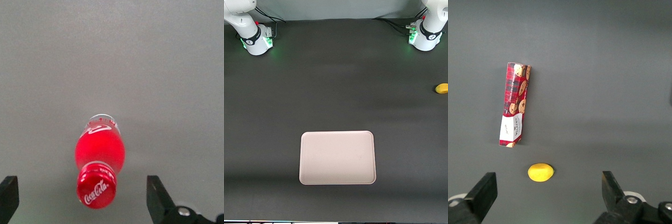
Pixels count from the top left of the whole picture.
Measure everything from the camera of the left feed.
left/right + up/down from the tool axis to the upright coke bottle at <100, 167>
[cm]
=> 1.4 centimeters to the right, then 1.1 centimeters up
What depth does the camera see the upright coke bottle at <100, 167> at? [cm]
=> 15.0 centimeters
